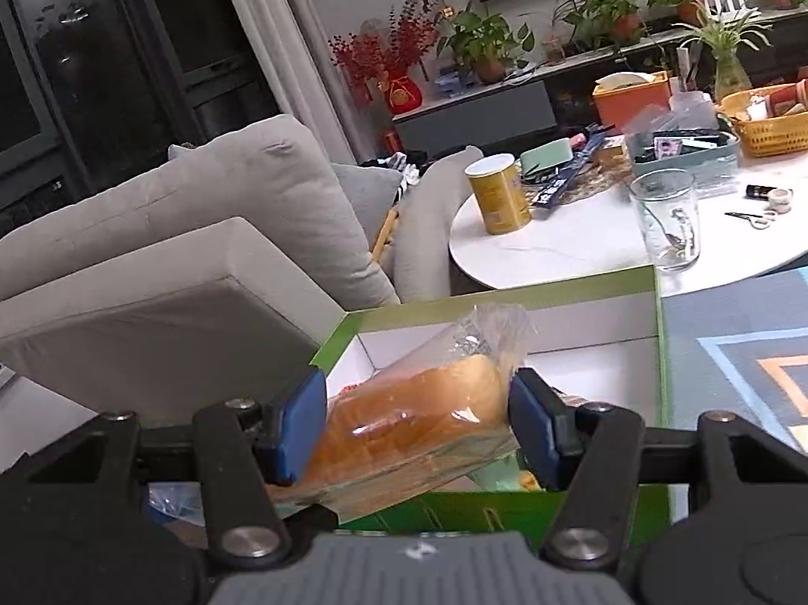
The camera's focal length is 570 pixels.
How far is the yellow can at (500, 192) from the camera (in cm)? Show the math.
Real size ≈ 12.8 cm
Opposite edges: (487, 158), (514, 230)
Size in the image = √((514 - 487)² + (230 - 158)²) = 77 px
Depth = focal length · real size / size in the image = 570 · 12.8 / 77 = 94.8 cm
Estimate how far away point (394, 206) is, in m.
1.065
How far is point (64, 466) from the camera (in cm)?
7.1
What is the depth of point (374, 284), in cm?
71.5
